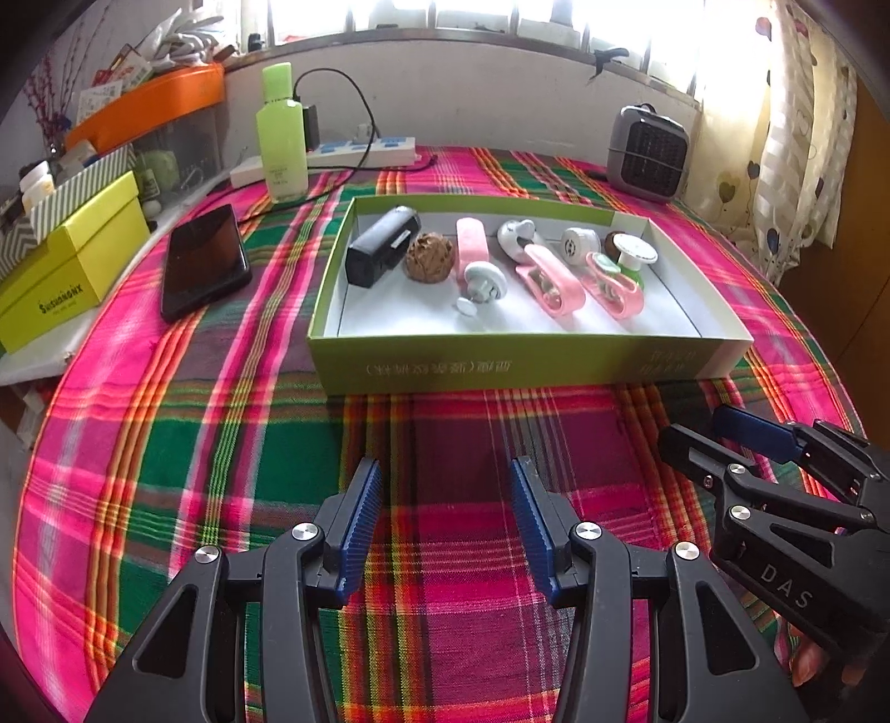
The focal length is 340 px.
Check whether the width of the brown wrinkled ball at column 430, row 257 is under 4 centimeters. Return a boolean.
true

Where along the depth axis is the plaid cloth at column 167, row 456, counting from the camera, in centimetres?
about 12.3 centimeters

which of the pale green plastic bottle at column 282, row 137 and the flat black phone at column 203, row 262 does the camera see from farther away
the pale green plastic bottle

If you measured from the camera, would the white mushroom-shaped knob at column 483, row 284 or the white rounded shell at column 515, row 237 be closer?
the white mushroom-shaped knob

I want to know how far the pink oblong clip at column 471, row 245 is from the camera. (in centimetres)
about 19.3 centimeters

